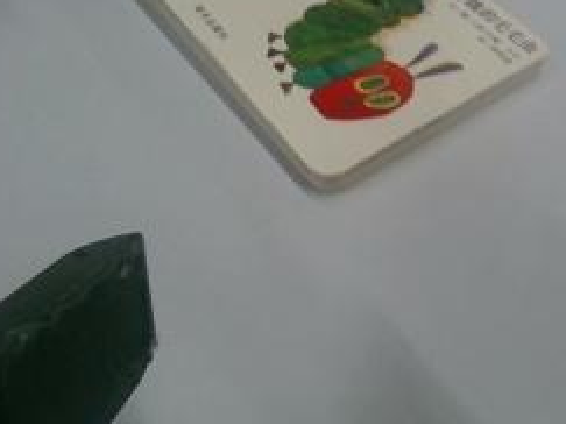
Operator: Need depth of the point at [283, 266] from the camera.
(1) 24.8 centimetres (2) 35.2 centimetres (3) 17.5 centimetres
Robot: 3
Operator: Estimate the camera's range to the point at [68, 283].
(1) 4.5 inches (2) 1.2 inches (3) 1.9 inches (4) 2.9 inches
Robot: 4
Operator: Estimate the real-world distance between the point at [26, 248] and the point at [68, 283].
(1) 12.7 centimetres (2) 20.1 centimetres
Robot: 1
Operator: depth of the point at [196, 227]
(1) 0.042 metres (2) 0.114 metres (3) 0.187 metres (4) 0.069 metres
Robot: 3
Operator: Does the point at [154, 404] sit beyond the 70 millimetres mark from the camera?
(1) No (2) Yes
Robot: 2
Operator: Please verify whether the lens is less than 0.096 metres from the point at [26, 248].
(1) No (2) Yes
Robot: 1
